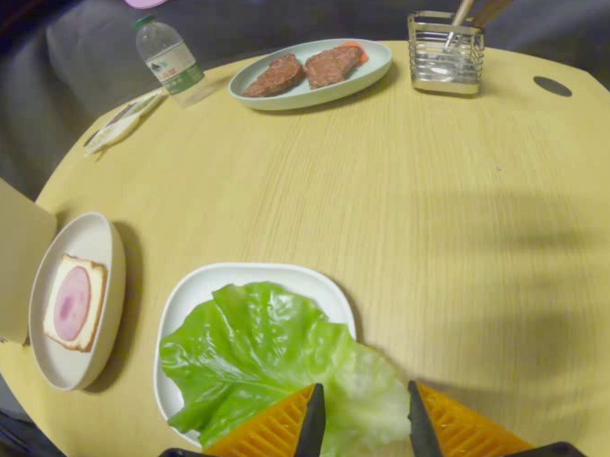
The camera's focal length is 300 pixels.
Please report the distance between the lens and the surface at [607, 364]. Answer in meters. Digits only. -> 0.094
How far does the camera sit from the surface at [602, 325] (meters)? Digits only. -> 0.111
Tell me the distance from the camera to the surface at [506, 222]. Answer in meters. Digits only. -> 0.177
What's the camera's distance to the surface at [419, 143] (meters)? Digits only. -> 0.242
